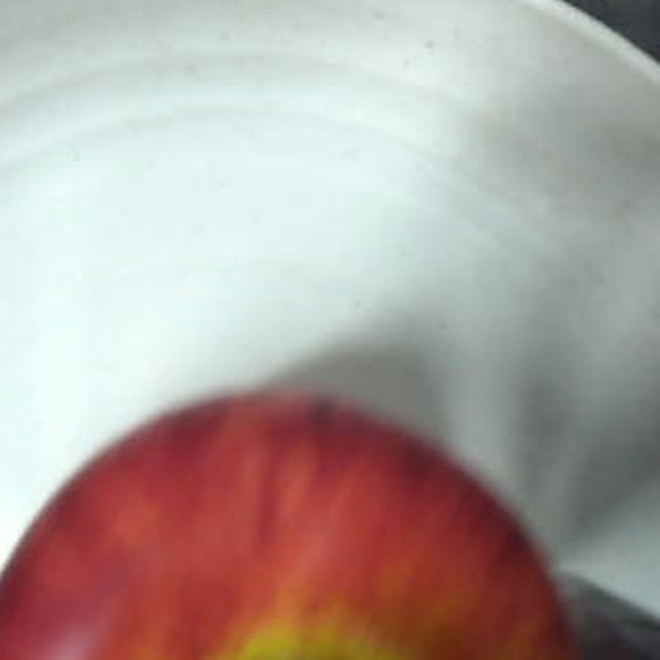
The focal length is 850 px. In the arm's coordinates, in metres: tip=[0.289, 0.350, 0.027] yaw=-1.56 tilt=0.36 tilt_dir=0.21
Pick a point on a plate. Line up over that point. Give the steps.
Plate: at (38, 212)
Going straight down, the gripper lands at: (278, 598)
Offset right in the picture ≈ -0.039 m
Offset up in the picture ≈ 0.060 m
Picture right, in the arm's axes = (cos(yaw), sin(yaw)) = (cos(-1.56), sin(-1.56)) = (0.011, -1.000)
Picture up, in the arm's axes = (-sin(yaw), cos(yaw)) = (1.000, 0.011)
Move = offset right × picture right + offset up × picture up = -0.039 × (0.011, -1.000) + 0.060 × (1.000, 0.011) = (0.060, 0.040) m
Target = tip + move = (0.289, 0.350) + (0.060, 0.040) = (0.349, 0.390) m
Length of the move = √(0.060² + 0.040²) = 0.072 m
Lined up before the move (within 0.02 m)? 0.072 ≥ 0.02, so no
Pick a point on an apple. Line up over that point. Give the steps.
Apple: at (271, 615)
Going straight down, the gripper lands at: (278, 598)
Offset right in the picture ≈ 0.002 m
Offset up in the picture ≈ 0.010 m
Picture right, in the arm's axes = (cos(yaw), sin(yaw)) = (cos(-1.56), sin(-1.56)) = (0.011, -1.000)
Picture up, in the arm's axes = (-sin(yaw), cos(yaw)) = (1.000, 0.011)
Move = offset right × picture right + offset up × picture up = 0.002 × (0.011, -1.000) + 0.010 × (1.000, 0.011) = (0.010, -0.002) m
Target = tip + move = (0.289, 0.350) + (0.010, -0.002) = (0.299, 0.348) m
Length of the move = √(0.010² + (-0.002)²) = 0.010 m
Lined up before the move (within 0.02 m)? 0.010 < 0.02, so yes
